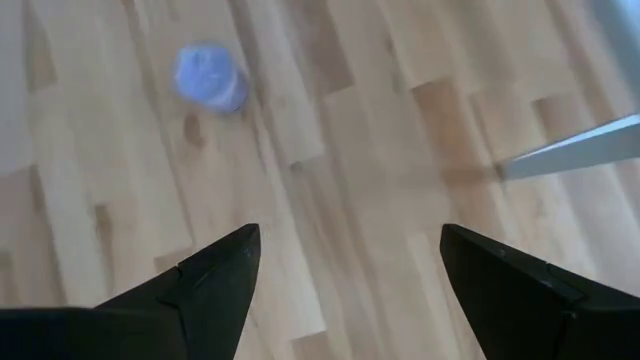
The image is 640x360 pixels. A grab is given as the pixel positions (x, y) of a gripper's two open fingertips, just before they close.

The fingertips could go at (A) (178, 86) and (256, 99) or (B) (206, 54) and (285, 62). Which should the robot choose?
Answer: A

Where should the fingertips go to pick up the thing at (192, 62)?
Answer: [[193, 115], [246, 56]]

